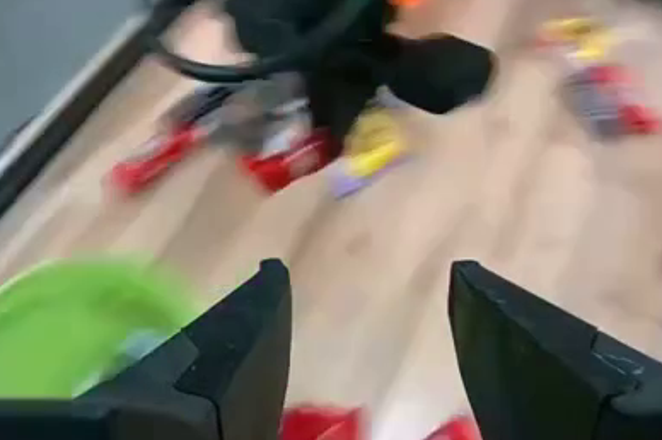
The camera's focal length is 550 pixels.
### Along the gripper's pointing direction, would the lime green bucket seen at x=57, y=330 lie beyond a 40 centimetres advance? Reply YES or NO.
NO

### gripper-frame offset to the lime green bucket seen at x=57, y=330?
19.5 centimetres left; 16.7 centimetres down; 22.8 centimetres forward

